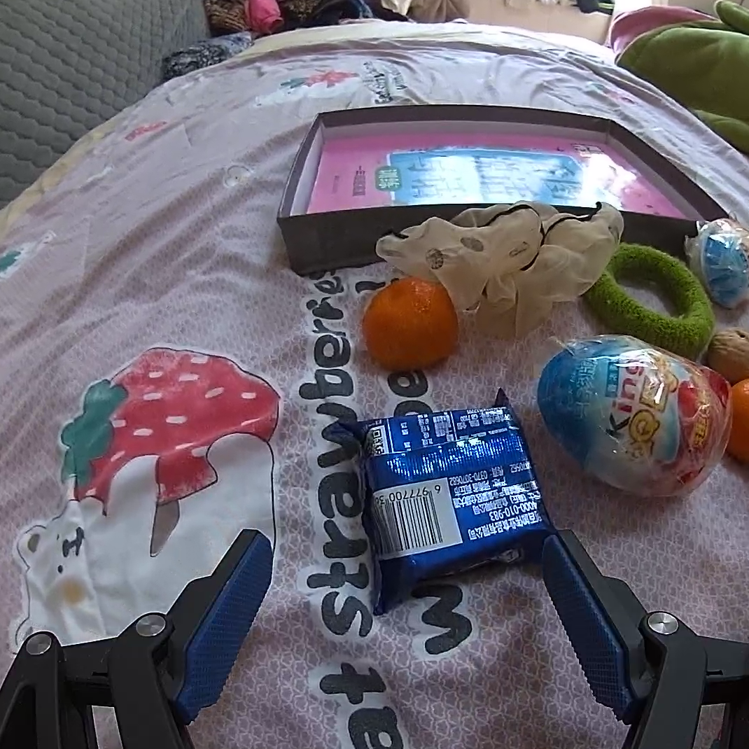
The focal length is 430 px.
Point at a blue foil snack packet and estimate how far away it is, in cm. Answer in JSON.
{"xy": [453, 495], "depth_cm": 13.3}
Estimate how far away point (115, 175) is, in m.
0.339
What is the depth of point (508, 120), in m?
0.342
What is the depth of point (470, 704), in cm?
11.0
